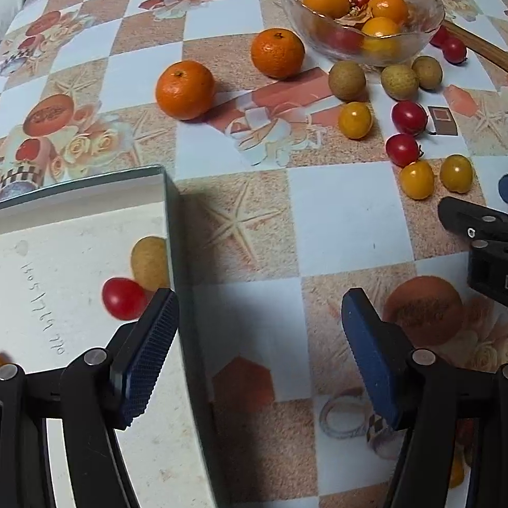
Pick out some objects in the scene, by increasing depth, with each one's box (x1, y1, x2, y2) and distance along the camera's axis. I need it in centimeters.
1. red cherry tomato: [102, 277, 148, 320]; 14.1 cm
2. yellow cherry tomato: [399, 161, 434, 200]; 16.5 cm
3. yellow cherry tomato: [439, 154, 474, 194]; 16.5 cm
4. red cherry tomato: [385, 133, 422, 168]; 17.2 cm
5. red cherry tomato: [392, 101, 428, 135]; 17.8 cm
6. yellow cherry tomato: [338, 102, 372, 140]; 17.9 cm
7. red cherry tomato: [325, 27, 363, 54]; 18.0 cm
8. yellow cherry tomato: [362, 17, 401, 57]; 18.8 cm
9. red cherry tomato: [442, 36, 466, 64]; 20.6 cm

